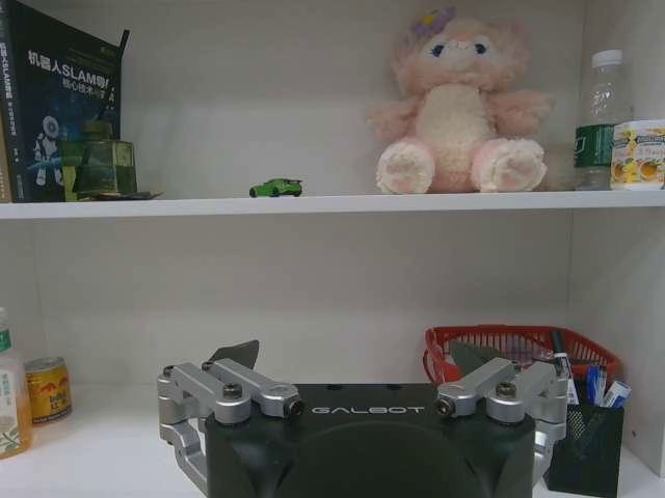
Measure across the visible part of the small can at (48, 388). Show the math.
True size ~ 9.7 cm
Edge pixels: (45, 358), (53, 420)
Size in the image = sqrt((53 - 45)**2 + (420 - 358)**2) = 63 px
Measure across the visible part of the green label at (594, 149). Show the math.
True size ~ 5.2 cm
Edge pixels: (594, 126), (594, 166)
Size in the image = 166 - 126 = 40 px
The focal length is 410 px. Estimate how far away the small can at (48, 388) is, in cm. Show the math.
Distance from the camera = focal length * true size / size in the image = 410 * 9.7 / 63 = 63.1 cm
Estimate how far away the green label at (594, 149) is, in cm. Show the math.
Distance from the camera = focal length * true size / size in the image = 410 * 5.2 / 40 = 53.3 cm
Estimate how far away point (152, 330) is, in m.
0.755
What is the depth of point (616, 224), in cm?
56.5
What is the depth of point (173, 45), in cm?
67.9
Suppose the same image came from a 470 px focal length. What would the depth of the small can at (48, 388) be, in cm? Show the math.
Distance from the camera = focal length * true size / size in the image = 470 * 9.7 / 63 = 72.4 cm
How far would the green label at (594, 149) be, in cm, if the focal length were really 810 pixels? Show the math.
Distance from the camera = focal length * true size / size in the image = 810 * 5.2 / 40 = 105.3 cm
